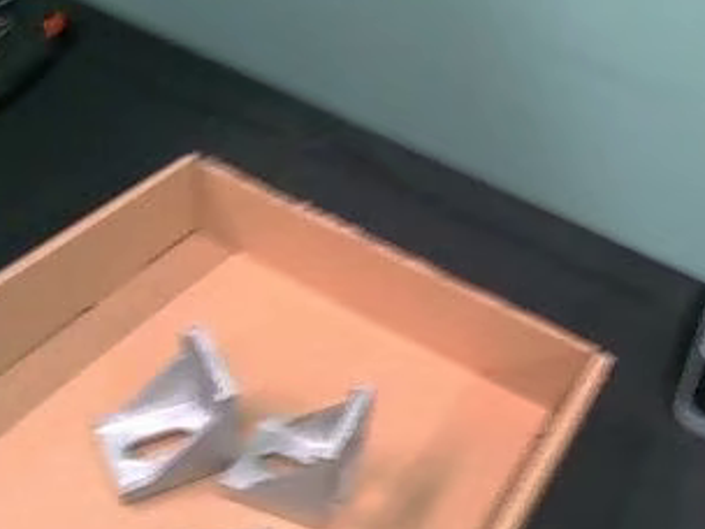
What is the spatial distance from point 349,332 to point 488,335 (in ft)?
0.200

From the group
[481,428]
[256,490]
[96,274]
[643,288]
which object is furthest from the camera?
[643,288]

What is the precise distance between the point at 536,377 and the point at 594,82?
0.421 meters

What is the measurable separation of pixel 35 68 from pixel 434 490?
0.319 meters

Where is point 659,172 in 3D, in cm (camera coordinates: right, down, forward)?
(25.4, -7.6, 73.0)

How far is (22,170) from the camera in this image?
45.4 cm

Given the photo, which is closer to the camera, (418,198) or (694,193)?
(418,198)

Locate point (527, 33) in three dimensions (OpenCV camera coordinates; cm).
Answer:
(14.3, -18.8, 73.2)

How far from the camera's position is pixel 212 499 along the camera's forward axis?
0.325m

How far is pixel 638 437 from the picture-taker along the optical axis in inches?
14.47

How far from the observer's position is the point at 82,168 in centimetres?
46.1

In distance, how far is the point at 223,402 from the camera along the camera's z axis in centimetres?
30.4

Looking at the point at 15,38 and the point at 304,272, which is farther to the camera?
the point at 15,38

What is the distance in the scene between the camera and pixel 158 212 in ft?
1.320

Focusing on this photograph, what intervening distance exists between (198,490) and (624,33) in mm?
511

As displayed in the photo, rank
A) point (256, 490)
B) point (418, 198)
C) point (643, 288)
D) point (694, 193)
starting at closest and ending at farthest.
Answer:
point (256, 490)
point (643, 288)
point (418, 198)
point (694, 193)

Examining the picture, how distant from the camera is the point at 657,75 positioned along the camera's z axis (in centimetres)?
68.5

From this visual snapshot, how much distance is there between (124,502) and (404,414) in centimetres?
10.8

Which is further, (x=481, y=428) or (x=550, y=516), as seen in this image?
(x=481, y=428)

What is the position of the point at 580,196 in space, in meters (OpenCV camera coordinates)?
(0.202, -0.060, 0.788)

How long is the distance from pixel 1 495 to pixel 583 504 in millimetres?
204

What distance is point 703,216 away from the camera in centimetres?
72.8

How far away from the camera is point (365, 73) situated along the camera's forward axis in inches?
33.50
